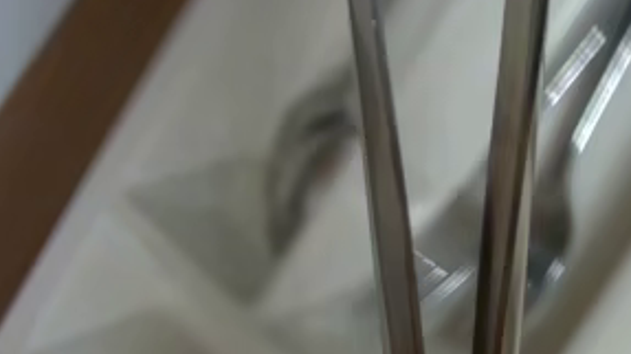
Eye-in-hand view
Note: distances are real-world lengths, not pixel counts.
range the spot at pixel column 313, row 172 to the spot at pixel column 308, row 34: 64 millimetres
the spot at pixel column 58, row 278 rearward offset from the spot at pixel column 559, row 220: 85 millimetres
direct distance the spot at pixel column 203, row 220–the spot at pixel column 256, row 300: 70 millimetres
